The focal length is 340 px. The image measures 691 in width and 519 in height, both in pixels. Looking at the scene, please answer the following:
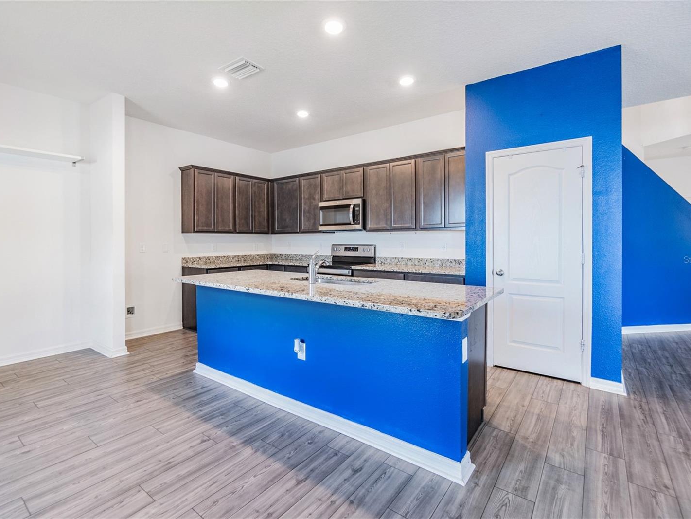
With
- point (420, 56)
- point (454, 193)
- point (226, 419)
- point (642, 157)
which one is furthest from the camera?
point (642, 157)

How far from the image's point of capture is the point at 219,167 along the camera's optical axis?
5438 millimetres

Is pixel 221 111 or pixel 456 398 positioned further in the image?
pixel 221 111

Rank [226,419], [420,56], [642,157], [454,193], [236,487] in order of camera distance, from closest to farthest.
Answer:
[236,487]
[226,419]
[420,56]
[454,193]
[642,157]

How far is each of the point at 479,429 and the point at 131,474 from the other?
207 cm

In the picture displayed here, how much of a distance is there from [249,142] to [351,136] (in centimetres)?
169

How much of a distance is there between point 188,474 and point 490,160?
347cm

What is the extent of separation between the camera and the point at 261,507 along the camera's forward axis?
157 centimetres

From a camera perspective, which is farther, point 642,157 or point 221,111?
point 642,157

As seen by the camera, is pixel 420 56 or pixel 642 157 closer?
pixel 420 56

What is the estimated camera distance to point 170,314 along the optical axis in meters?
4.80

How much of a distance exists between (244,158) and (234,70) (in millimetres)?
2848

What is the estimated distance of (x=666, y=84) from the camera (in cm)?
354

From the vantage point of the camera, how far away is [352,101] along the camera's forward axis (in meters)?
3.90

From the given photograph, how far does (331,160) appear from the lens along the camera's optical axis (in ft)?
18.3

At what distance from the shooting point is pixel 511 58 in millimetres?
2954

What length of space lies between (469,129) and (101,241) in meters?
4.14

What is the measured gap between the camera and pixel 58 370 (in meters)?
3.25

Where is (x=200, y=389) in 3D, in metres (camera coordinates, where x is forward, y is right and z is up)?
(2.83, -1.22, -1.09)

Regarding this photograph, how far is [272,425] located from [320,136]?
4276mm

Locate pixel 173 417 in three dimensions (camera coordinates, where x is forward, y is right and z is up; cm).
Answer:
(238, -121, -111)

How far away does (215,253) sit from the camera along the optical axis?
539 centimetres

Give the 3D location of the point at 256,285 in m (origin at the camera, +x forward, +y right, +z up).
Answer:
(2.43, -0.64, -0.19)
